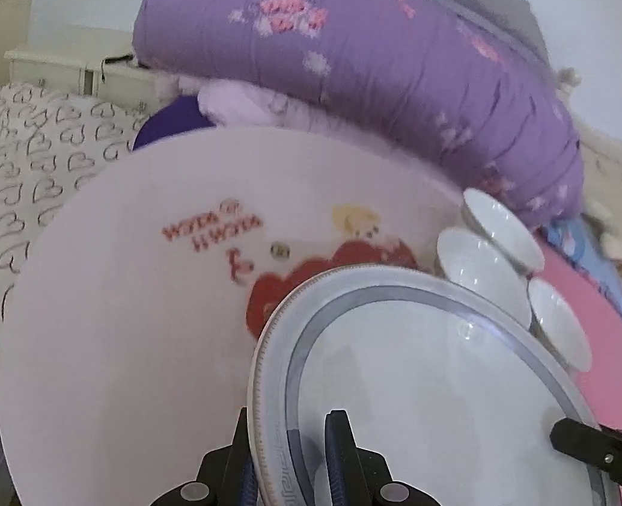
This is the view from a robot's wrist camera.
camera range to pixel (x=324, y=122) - 90.8 cm
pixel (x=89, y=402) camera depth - 19.5 cm
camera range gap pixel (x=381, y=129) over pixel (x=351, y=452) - 77.8 cm
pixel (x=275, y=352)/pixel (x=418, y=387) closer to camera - pixel (x=275, y=352)
